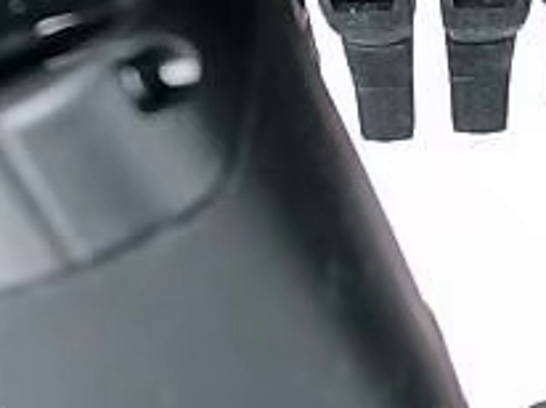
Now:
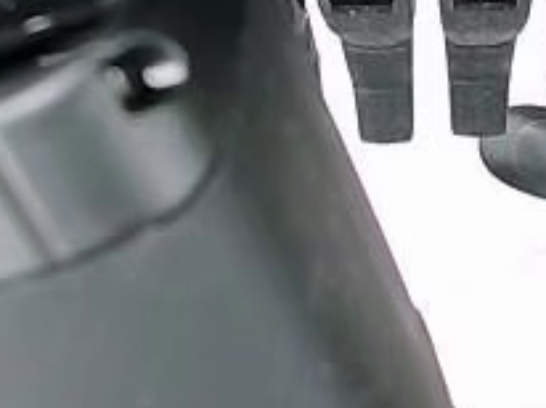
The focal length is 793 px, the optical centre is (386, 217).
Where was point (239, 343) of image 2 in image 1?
moved
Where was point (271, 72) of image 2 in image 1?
on the gripper
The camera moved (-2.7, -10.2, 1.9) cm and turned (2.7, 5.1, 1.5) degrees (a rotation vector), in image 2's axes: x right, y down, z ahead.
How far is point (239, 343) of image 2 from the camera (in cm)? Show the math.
In image 1: it moved, so can't triangulate
Estimated depth ≈ 6.7 cm
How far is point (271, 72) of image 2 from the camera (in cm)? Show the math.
In image 1: it moves with the camera, so can't triangulate
Estimated depth ≈ 6.8 cm
